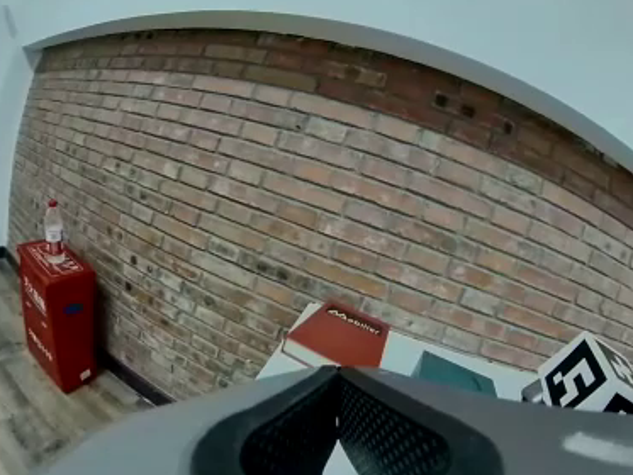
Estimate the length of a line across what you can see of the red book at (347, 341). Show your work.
True size ≈ 17.3 cm
Edge pixels: (298, 326), (382, 352)
Apparent size = √((382 - 298)² + (352 - 326)²) = 88 px
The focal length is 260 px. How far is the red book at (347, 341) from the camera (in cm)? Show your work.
Depth = focal length · true size / apparent size = 260 · 17.3 / 88 = 51.1 cm
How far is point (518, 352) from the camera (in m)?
0.62
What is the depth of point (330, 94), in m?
0.63
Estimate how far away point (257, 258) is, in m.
0.71
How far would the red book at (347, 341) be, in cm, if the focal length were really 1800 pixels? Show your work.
Depth = focal length · true size / apparent size = 1800 · 17.3 / 88 = 353.9 cm
